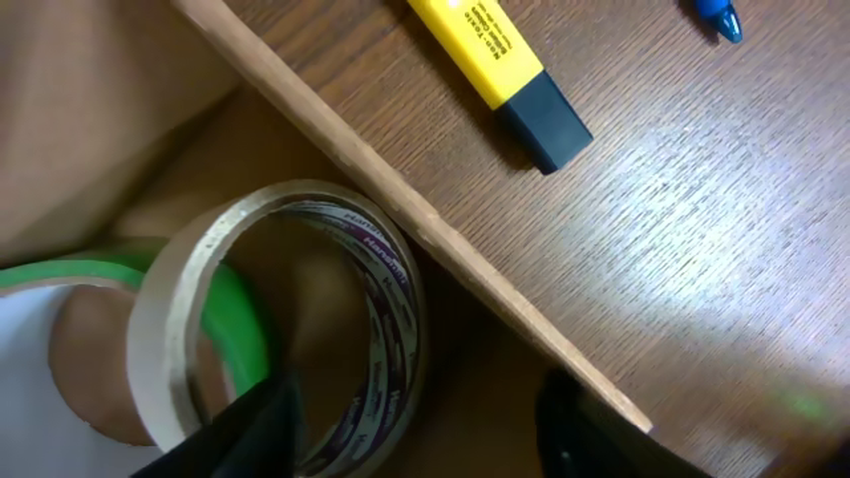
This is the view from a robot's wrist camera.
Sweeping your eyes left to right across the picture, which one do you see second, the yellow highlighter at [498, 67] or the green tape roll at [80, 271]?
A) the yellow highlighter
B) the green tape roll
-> A) the yellow highlighter
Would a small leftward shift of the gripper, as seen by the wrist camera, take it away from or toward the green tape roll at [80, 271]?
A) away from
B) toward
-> B) toward
